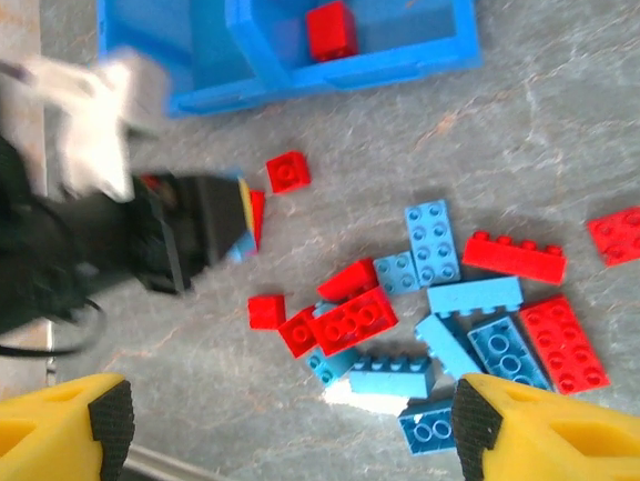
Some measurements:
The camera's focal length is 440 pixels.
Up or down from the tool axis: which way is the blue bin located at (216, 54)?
up

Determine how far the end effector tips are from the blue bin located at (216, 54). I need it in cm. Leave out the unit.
42.5

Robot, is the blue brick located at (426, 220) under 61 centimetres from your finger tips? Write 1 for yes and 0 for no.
1

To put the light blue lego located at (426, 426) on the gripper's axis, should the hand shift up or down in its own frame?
down

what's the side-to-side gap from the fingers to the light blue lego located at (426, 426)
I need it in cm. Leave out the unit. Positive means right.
10.9

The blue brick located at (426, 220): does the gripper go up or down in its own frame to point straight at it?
down

